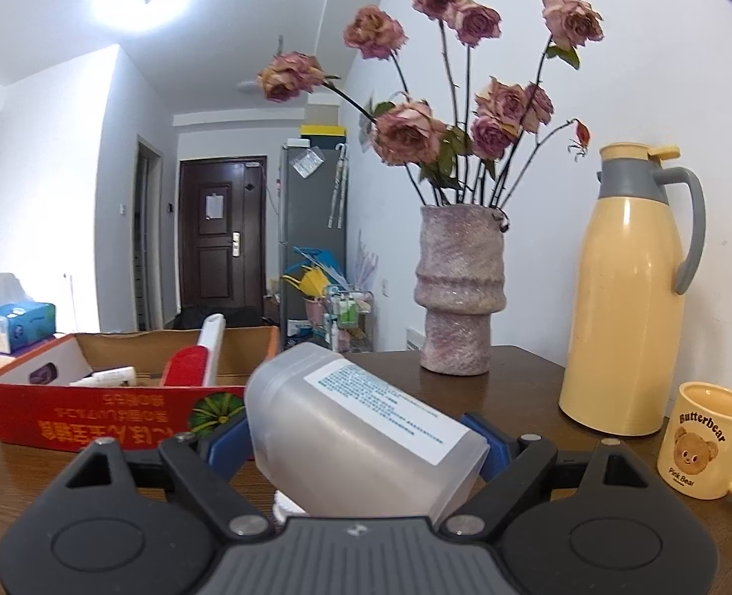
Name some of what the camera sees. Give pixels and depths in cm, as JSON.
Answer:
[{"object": "yellow thermos", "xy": [631, 289], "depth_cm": 29.9}, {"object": "frosted plastic bottle", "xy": [358, 433], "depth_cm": 9.2}]

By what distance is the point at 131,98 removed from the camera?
252.0 cm

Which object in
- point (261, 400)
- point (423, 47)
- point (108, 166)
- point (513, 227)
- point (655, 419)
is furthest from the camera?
point (108, 166)

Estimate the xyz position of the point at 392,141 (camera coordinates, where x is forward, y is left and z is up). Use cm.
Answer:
(37.0, -2.9, 16.8)

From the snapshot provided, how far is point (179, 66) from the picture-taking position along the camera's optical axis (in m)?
2.672

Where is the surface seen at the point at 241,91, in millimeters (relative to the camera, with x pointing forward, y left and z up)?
(3495, 1364, 2336)

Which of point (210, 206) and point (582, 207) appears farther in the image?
point (210, 206)

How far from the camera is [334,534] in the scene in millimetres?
50

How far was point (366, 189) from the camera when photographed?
2360 mm

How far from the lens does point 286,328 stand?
118.27 inches

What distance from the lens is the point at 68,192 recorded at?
6.742 feet

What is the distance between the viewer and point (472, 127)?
1.297 feet

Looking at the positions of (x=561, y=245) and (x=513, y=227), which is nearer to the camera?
(x=561, y=245)

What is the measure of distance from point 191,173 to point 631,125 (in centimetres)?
486.9

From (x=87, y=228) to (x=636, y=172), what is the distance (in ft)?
9.930

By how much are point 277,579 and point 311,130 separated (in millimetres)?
3407

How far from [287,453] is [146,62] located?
378.8 centimetres

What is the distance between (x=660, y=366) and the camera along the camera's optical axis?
288 mm
